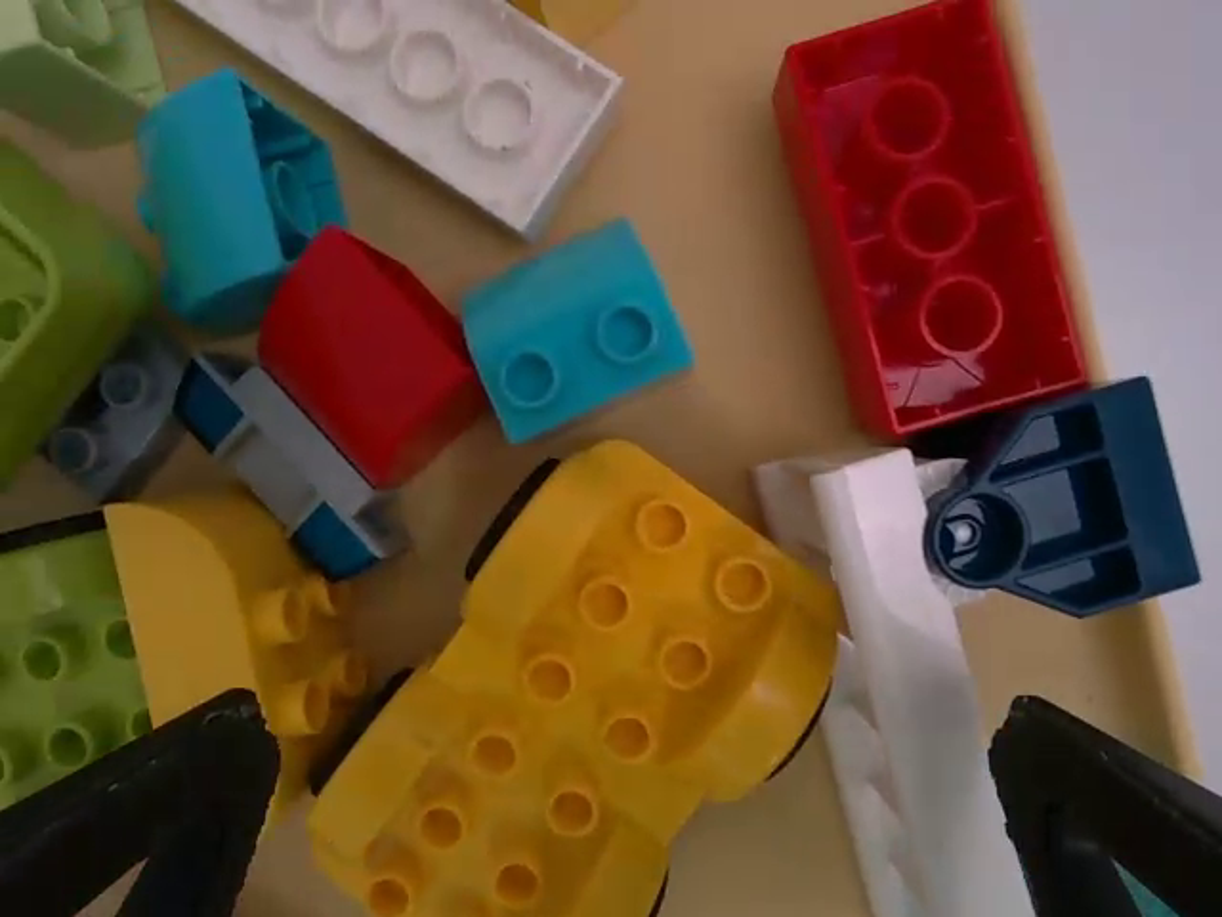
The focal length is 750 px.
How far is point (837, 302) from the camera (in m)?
0.132
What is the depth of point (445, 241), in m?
0.145
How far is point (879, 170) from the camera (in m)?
0.118
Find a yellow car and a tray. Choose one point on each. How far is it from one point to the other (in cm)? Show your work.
Yellow car: pixel (594, 669), depth ~ 12.6 cm
Tray: pixel (736, 325), depth ~ 14.3 cm
Offset in the image plane ~ 6.7 cm
Depth offset = 14.3 - 12.6 = 1.7 cm
Straight-line distance = sqrt(offset in the image plane**2 + depth offset**2) = sqrt(6.7**2 + 1.7**2) = 6.9 cm
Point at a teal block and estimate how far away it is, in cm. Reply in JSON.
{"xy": [577, 331], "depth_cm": 11.7}
